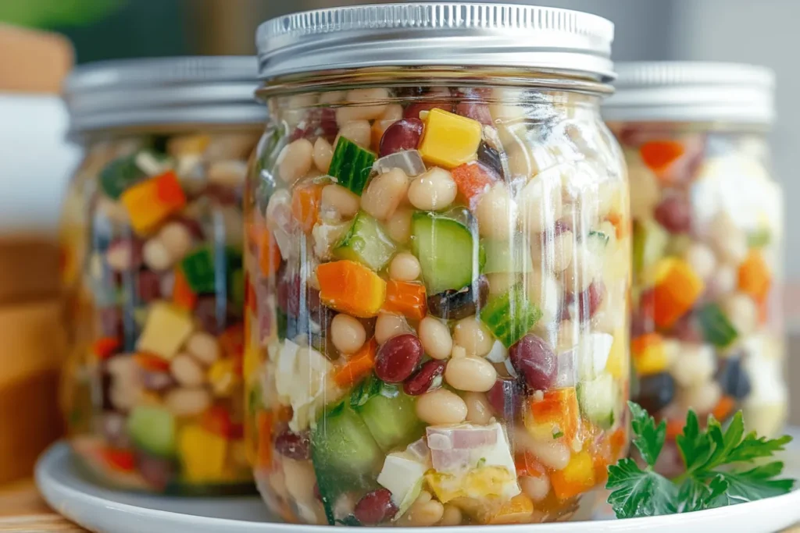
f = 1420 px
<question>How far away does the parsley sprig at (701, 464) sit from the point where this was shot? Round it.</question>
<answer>approximately 0.37 m</answer>
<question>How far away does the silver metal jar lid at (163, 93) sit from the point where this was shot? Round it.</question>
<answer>approximately 0.41 m</answer>
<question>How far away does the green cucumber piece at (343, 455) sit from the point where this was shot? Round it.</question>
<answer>approximately 0.35 m</answer>
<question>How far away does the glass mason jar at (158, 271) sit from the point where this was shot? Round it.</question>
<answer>approximately 0.41 m</answer>
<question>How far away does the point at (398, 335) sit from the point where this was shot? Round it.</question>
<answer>approximately 0.34 m</answer>
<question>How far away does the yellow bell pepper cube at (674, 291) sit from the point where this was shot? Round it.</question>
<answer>approximately 0.41 m</answer>
